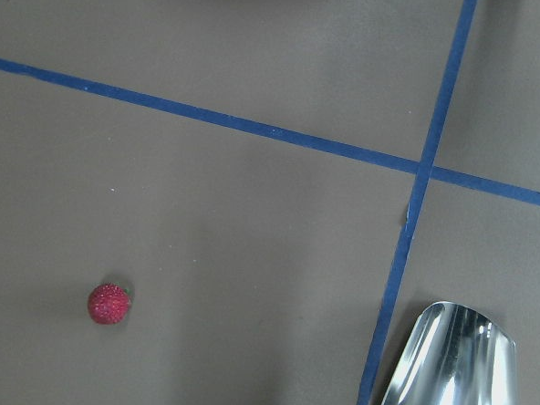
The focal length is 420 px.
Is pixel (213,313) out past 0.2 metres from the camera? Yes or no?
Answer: Yes
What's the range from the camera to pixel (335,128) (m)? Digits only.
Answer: 0.337
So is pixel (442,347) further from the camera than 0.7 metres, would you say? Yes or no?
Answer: No
